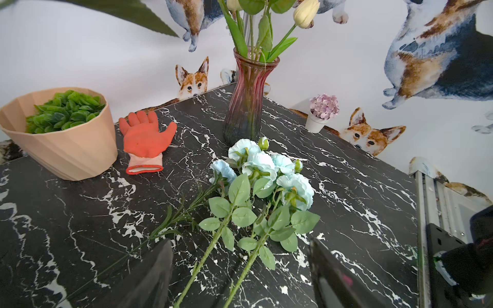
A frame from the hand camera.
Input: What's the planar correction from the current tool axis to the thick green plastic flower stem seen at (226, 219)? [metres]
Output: Move the gripper 0.023 metres to the left and 0.129 metres down.
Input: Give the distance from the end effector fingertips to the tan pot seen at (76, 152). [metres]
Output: I'd put it at 0.325 metres.
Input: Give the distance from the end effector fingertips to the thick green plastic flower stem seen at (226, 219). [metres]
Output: About 0.189 metres.
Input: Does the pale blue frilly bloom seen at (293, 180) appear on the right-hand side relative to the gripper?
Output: Yes
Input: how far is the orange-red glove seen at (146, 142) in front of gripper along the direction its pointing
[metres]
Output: 0.295 metres more.
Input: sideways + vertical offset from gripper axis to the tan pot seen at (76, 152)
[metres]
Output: The in-plane displacement from the gripper axis to the tan pot seen at (76, 152) amounts to 0.266 metres to the left and 0.040 metres down.
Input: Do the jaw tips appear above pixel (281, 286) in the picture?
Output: Yes.
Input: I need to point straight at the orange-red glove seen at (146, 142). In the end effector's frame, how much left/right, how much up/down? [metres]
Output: In the end effector's frame, pointing the fingers straight at the orange-red glove seen at (146, 142) calls for a shift of 0.215 metres to the left and 0.074 metres down.
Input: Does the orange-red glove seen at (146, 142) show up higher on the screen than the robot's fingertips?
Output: Yes.
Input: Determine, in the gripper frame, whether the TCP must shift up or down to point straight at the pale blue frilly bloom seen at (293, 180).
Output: In the gripper's frame, pointing straight at the pale blue frilly bloom seen at (293, 180) requires the gripper to move down.
